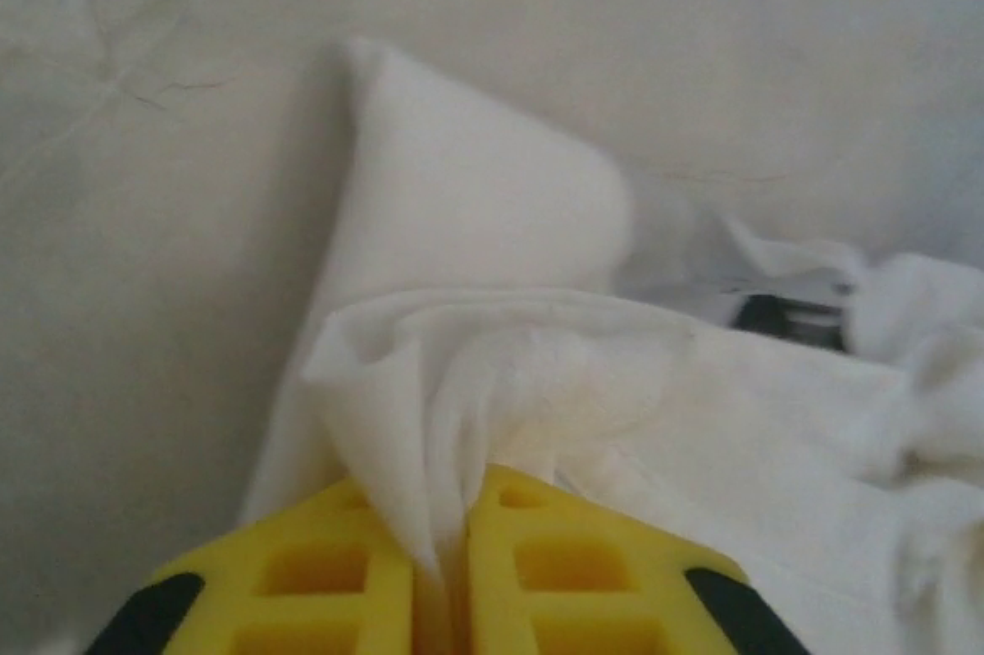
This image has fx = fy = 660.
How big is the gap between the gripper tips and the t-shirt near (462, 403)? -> 16 millimeters
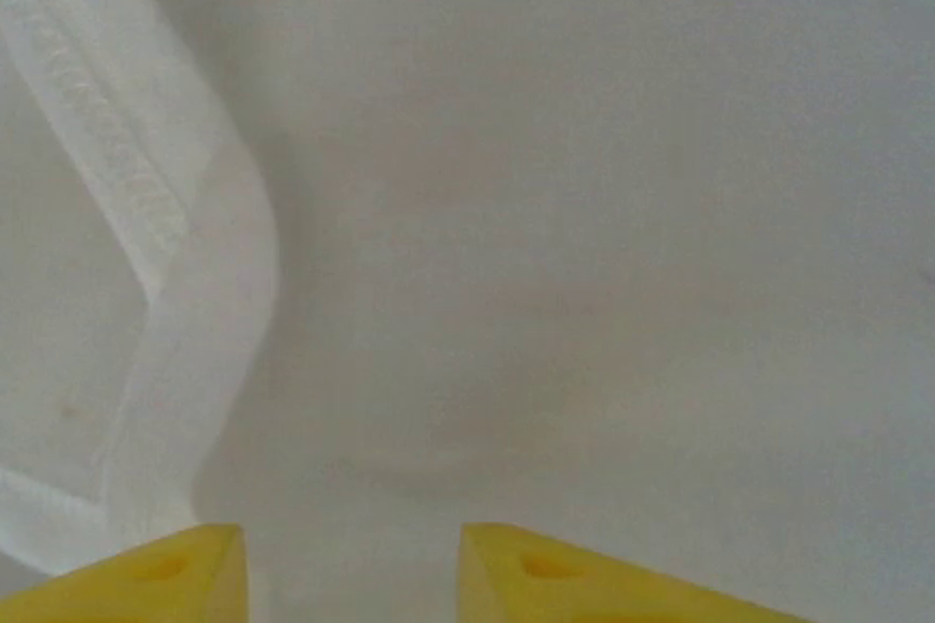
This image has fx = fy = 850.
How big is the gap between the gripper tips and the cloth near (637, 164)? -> 56 millimeters
